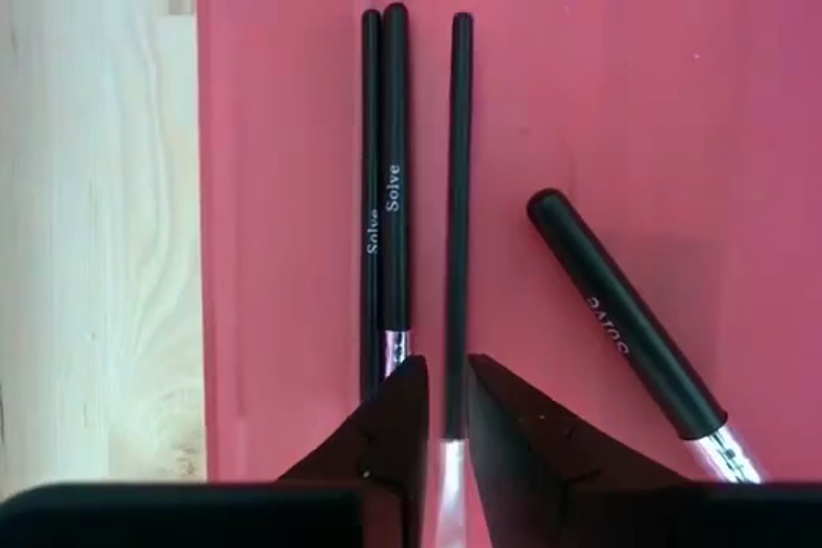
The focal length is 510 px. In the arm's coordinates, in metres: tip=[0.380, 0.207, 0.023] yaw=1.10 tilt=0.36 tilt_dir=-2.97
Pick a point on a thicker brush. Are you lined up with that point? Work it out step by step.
Thicker brush: at (625, 332)
Where the gripper would land: (466, 351)
Offset right in the picture ~ 0.038 m
Offset up in the picture ~ 0.007 m
Picture right, in the arm's axes = (cos(yaw), sin(yaw)) = (cos(1.10), sin(1.10)) = (0.454, 0.891)
Picture up, in the arm's axes = (-sin(yaw), cos(yaw)) = (-0.891, 0.454)
Move = offset right * picture right + offset up * picture up = 0.038 * (0.454, 0.891) + 0.007 * (-0.891, 0.454) = (0.011, 0.037) m
Target = tip + move = (0.380, 0.207) + (0.011, 0.037) = (0.391, 0.244) m
Length of the move = sqrt(0.011**2 + 0.037**2) = 0.039 m
Lined up (within 0.02 m)? 0.039 >= 0.02, so no
